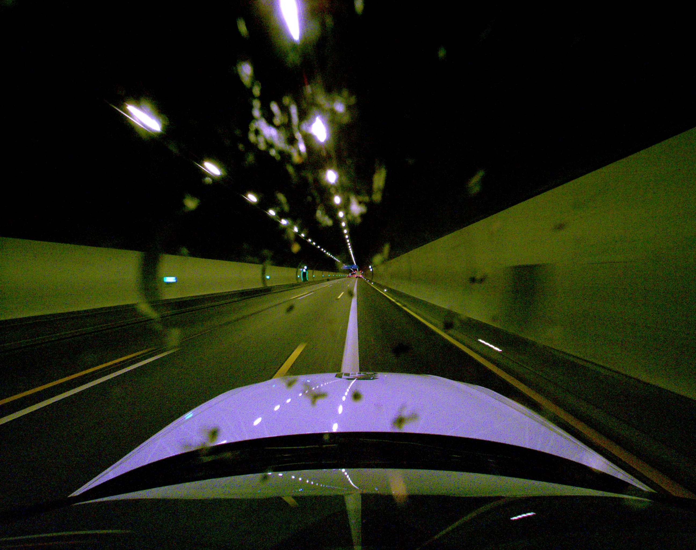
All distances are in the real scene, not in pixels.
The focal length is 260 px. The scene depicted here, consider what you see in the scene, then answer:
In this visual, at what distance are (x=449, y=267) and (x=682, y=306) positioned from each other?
25.9 feet

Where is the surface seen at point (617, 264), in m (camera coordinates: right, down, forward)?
(3.95, -0.13, 3.89)

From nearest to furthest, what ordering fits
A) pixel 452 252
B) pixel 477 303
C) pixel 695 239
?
1. pixel 695 239
2. pixel 477 303
3. pixel 452 252

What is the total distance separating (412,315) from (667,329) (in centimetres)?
678

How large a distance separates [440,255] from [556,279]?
7.06 metres

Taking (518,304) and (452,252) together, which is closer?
(518,304)

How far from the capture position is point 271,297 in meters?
18.5

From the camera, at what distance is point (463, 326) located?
7.00 m

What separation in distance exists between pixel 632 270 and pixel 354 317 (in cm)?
711

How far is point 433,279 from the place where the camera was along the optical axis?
43.1 feet

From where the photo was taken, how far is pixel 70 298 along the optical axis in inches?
459

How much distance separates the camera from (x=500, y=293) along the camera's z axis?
22.8ft

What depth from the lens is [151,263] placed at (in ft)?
53.8

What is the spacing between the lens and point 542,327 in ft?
17.1

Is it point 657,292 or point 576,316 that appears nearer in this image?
point 657,292

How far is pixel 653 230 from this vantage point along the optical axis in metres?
3.41

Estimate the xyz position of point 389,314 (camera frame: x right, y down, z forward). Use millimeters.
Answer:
(1385, 1527, 9832)

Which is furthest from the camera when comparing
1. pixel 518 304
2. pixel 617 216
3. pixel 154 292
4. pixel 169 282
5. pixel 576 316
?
pixel 169 282

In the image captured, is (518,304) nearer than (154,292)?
Yes

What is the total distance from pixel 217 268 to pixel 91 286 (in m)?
11.5

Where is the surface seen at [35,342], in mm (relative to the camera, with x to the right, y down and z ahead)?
(-7337, 1574, 6028)

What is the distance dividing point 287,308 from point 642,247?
10992 mm

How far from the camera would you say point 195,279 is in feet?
68.7
